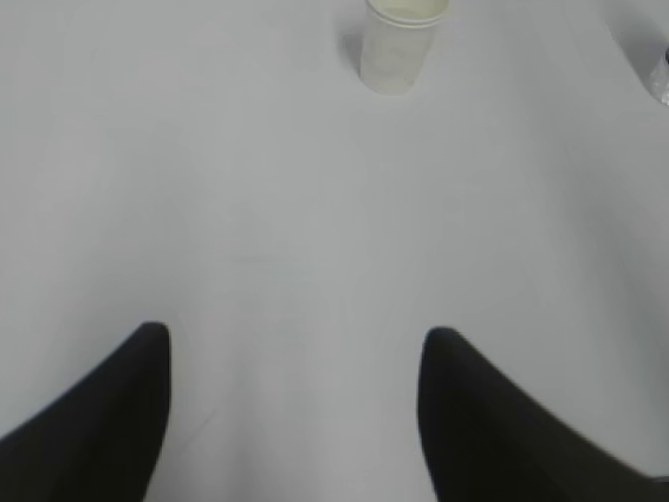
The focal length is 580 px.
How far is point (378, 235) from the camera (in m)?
0.43
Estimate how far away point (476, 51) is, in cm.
58.8
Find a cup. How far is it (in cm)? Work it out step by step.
Location: (407, 2)
Edges: (367, 18), (430, 45)
Size in the image = √((430 − 367)² + (45 − 18)²) = 69 px
Actual size ≈ 5.9 cm
Depth = focal length × actual size / size in the image = 580 × 5.9 / 69 = 49.6 cm
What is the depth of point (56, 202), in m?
0.43
